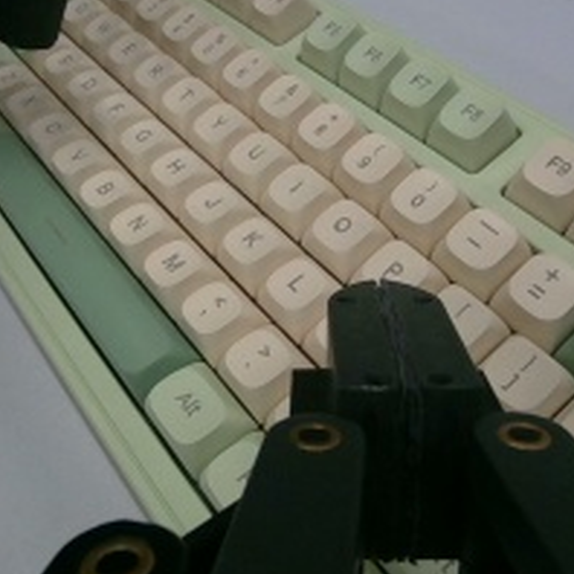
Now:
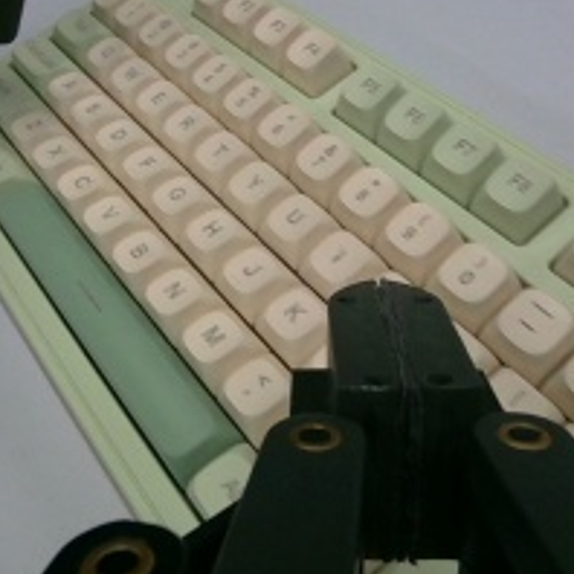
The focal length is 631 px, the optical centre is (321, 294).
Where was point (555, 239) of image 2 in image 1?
[506, 166]
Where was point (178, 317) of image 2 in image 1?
[141, 248]
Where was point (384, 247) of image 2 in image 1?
[340, 178]
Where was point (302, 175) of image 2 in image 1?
[265, 114]
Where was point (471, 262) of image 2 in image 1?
[422, 187]
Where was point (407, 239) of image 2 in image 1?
[362, 168]
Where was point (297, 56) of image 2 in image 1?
[262, 4]
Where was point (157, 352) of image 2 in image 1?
[121, 281]
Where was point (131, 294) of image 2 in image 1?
[98, 230]
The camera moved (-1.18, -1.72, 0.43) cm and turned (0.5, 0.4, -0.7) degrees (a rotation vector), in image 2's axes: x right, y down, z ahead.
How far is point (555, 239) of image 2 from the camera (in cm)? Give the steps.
Match in image 1: (506, 166)
Lens distortion: small
Without the rotation = (506, 166) rotated by (-0.5, -0.4, 0.7) degrees = (502, 174)
Parallax in y = 174 − 239 = -65 px
Pixels from centre = 174 − 294 = -120 px
Depth = (focal length × move down − pixels from centre × move ahead) / parallax = (631 × (-1.72) − (-120) × 0.43) / (-65) = (-1085.32 − (-51.6)) / (-65) = -1033.72 / (-65) = 15.9 cm
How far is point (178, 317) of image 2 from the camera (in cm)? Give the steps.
Match in image 1: (141, 248)
Lens distortion: small
Without the rotation = (141, 248) rotated by (-0.5, -0.4, 0.7) degrees = (137, 251)
Parallax in y = 251 − 317 = -66 px
Pixels from centre = 251 − 294 = -43 px
Depth = (focal length × move down − pixels from centre × move ahead) / parallax = (631 × (-1.72) − (-43) × 0.43) / (-66) = (-1085.32 − (-18.49)) / (-66) = -1066.83 / (-66) = 16.2 cm
